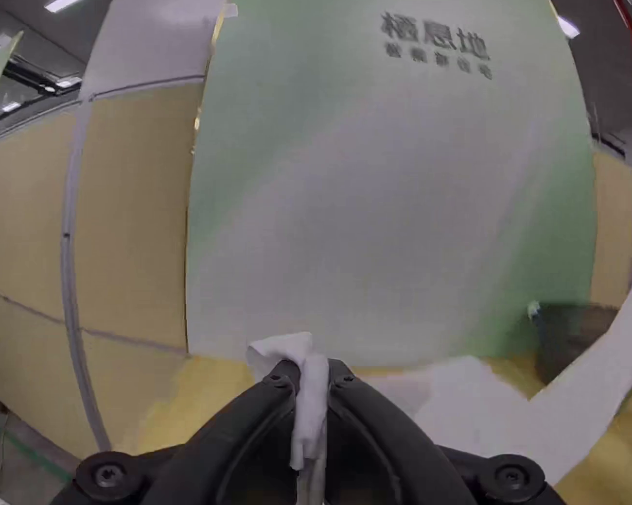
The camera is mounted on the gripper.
pixel <514, 350> depth from viewpoint - 59 centimeters
measured depth of pixel <108, 291> - 58 centimeters
measured depth of pixel <101, 420> - 63 centimeters
pixel <329, 11> distance from viewpoint - 52 centimeters
camera-to-pixel <418, 209> distance - 56 centimeters
pixel <393, 259> observed depth - 57 centimeters
